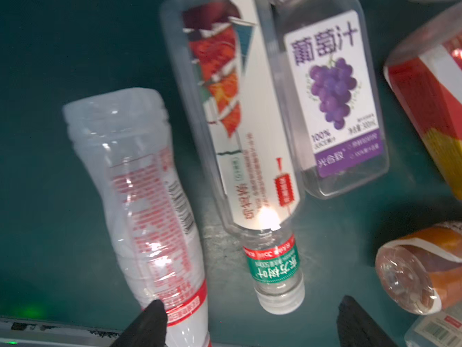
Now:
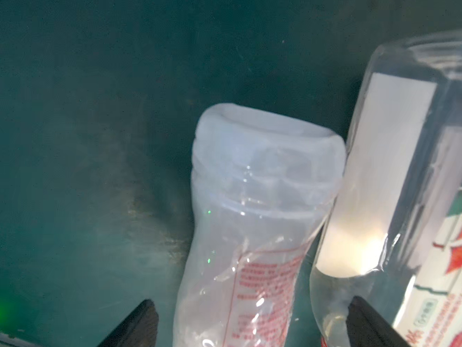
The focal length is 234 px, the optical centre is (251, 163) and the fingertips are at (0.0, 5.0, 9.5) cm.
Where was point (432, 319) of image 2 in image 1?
[244, 172]
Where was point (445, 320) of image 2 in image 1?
[255, 170]
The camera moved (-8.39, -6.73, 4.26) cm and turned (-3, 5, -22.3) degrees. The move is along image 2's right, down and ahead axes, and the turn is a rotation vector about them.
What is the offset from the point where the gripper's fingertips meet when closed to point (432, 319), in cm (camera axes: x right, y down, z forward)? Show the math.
In image 1: (244, 172)
Lens distortion: small
With the camera's turn undone = (244, 172) rotated by (3, -5, 22.3) degrees = (223, 153)
Parallax in x = 223 - 432 = -209 px
Pixels from centre = 223 - 251 = -28 px
Depth = (focal length * move right - pixels from centre * move ahead) / parallax = (234 * (-8.39) - (-28) * 4.26) / (-209) = (-1963.26 - (-119.28)) / (-209) = -1843.98 / (-209) = 8.8 cm
Right of the camera ~ 6.8 cm
Down from the camera ~ 5.5 cm
Offset = (right, down, depth) - fingertips = (6.8, 5.5, 8.8) - (0.0, 5.0, 9.5) = (6.8, 0.5, -0.7) cm
Between the fingers? no
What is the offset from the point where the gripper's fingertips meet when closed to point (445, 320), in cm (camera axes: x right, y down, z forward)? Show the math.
In image 1: (255, 170)
Lens distortion: small
With the camera's turn undone = (255, 170) rotated by (3, -5, 22.3) degrees = (234, 155)
Parallax in x = 234 - 445 = -211 px
Pixels from centre = 234 - 251 = -17 px
Depth = (focal length * move right - pixels from centre * move ahead) / parallax = (234 * (-8.39) - (-17) * 4.26) / (-211) = (-1963.26 - (-72.42)) / (-211) = -1890.84 / (-211) = 9.0 cm
Right of the camera ~ 7.5 cm
Down from the camera ~ 5.6 cm
Offset = (right, down, depth) - fingertips = (7.5, 5.6, 9.0) - (0.0, 5.0, 9.5) = (7.5, 0.6, -0.5) cm
Between the fingers? no
